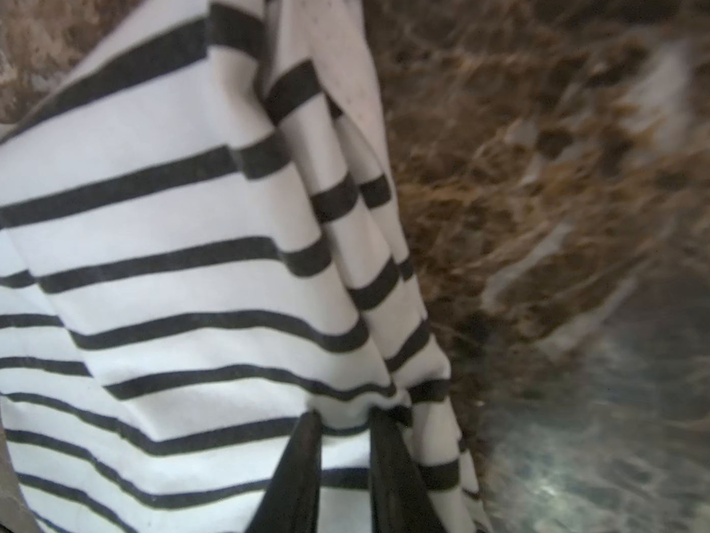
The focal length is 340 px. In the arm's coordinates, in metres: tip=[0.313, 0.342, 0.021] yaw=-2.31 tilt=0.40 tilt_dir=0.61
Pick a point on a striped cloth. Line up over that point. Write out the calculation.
Striped cloth: pixel (161, 265)
Spot straight below the gripper: (346, 430)
Gap right in the picture ≈ -0.043 m
Gap up in the picture ≈ 0.045 m
Picture right, in the arm's axes = (cos(yaw), sin(yaw)) = (cos(-2.31), sin(-2.31)) = (-0.674, -0.739)
Picture up, in the arm's axes = (-sin(yaw), cos(yaw)) = (0.739, -0.674)
Move = gap right × picture right + gap up × picture up = -0.043 × (-0.674, -0.739) + 0.045 × (0.739, -0.674) = (0.062, 0.001) m
Target = tip + move = (0.313, 0.342) + (0.062, 0.001) = (0.375, 0.343) m
Distance to move = √(0.062² + 0.001²) = 0.062 m
Lined up to begin with (within 0.02 m)? 0.062 ≥ 0.02, so no
